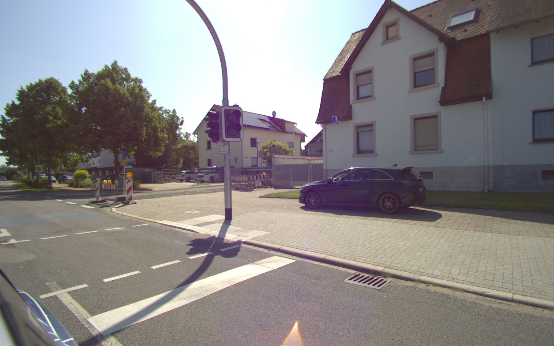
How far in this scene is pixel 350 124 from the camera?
17181mm

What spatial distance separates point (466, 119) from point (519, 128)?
6.41ft

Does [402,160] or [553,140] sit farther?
[402,160]

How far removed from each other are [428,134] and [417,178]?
23.8ft

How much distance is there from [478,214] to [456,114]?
22.8 ft

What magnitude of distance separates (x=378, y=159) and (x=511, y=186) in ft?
19.2

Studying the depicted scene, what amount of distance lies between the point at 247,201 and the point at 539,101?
12.6 meters

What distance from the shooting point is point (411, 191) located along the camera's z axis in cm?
823

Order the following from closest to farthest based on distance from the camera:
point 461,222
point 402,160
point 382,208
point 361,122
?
point 461,222, point 382,208, point 402,160, point 361,122

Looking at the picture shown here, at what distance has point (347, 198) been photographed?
933cm

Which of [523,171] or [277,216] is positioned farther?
[523,171]

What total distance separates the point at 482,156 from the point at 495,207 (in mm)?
4936

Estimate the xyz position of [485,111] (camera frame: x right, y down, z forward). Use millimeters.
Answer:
(9279, -2558, 12574)

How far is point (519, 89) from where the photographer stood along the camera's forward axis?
11788 millimetres

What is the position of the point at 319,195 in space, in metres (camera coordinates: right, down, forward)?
(1.63, 0.79, 10.06)

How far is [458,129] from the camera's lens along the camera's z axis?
13304 millimetres

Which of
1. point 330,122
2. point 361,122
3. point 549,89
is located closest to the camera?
point 549,89

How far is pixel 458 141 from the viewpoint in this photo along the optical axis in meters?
13.3

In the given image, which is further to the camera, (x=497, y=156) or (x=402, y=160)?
(x=402, y=160)

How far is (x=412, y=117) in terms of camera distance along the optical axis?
14.7m

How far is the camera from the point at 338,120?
1636cm

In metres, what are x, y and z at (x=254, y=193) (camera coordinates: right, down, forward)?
(-1.21, 1.34, 18.96)

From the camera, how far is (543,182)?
11302 mm
